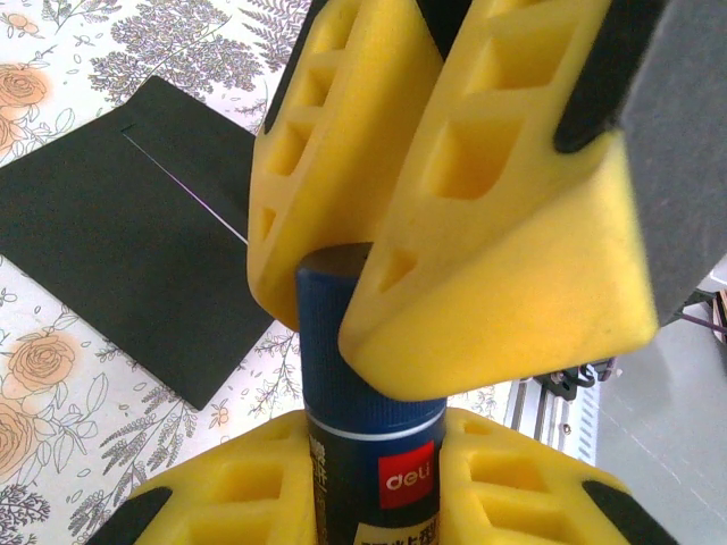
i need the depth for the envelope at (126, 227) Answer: Maybe 27.4 centimeters.
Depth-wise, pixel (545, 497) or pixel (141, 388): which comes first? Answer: Pretty sure it's pixel (545, 497).
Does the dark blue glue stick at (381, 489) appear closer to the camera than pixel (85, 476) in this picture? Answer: Yes
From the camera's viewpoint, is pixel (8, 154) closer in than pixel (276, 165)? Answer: No
